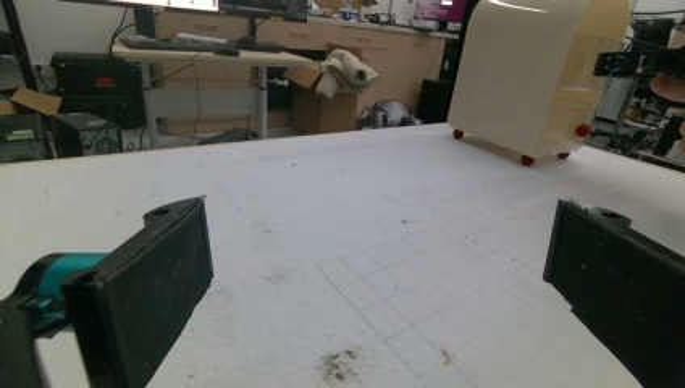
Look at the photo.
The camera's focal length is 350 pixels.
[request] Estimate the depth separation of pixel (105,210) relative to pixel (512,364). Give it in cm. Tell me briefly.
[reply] Looks like 10.2 cm.
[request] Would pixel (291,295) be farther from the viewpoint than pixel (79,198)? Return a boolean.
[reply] false
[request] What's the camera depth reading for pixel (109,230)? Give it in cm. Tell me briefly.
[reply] The camera is 25.3 cm from pixel (109,230).
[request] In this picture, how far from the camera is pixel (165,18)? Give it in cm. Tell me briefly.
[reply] Looks like 173.8 cm.
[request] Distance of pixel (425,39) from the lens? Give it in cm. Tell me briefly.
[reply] Maybe 288.8 cm.
